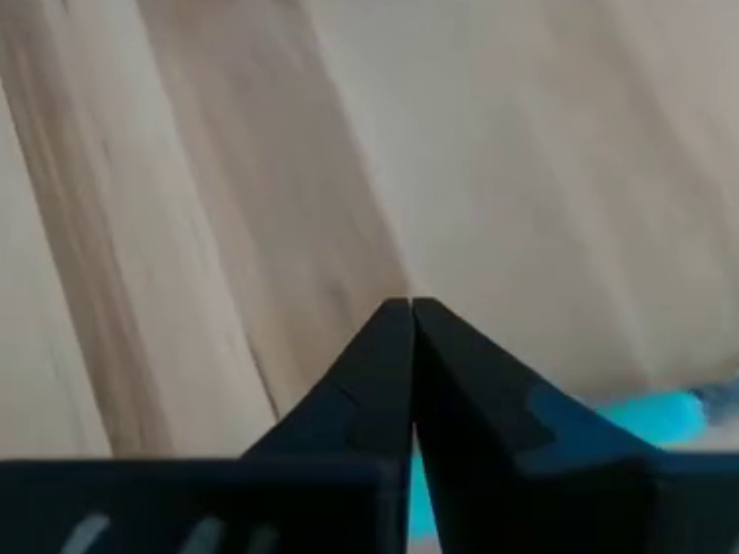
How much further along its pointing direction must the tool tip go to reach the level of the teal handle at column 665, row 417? approximately 0.9 in
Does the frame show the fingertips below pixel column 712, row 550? no
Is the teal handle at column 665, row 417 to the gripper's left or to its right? right
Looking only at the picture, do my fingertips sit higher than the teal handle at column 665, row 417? yes
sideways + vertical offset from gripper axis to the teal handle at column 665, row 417 2.3 in right / 1.4 in down
